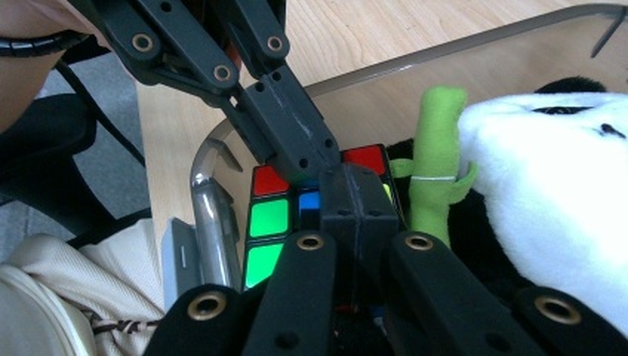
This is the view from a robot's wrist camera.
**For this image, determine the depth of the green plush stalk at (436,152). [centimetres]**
Roughly 12.5 centimetres.

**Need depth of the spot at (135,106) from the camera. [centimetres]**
It's about 114.4 centimetres away.

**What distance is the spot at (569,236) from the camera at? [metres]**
Estimated at 0.121 metres.

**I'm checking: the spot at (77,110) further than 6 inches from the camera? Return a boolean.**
true

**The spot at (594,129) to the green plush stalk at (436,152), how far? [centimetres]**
Straight line: 7.2 centimetres.

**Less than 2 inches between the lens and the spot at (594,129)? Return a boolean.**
false

